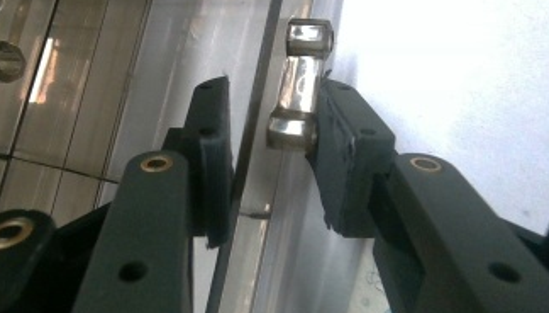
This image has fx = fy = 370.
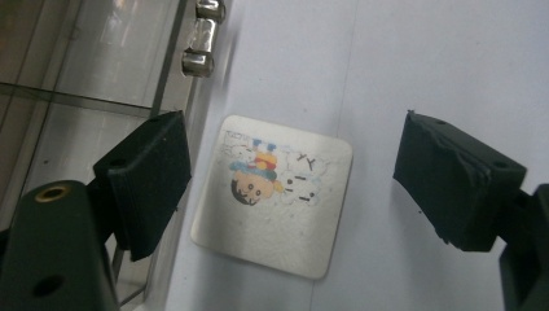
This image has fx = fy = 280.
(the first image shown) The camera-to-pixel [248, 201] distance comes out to 10.7 cm.
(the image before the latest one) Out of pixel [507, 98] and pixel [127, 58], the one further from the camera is pixel [127, 58].
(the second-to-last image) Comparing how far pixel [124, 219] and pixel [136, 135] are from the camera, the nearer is pixel [124, 219].
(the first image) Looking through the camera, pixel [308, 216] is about 10.3 cm away.
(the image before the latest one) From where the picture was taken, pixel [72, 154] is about 11.8 cm away.
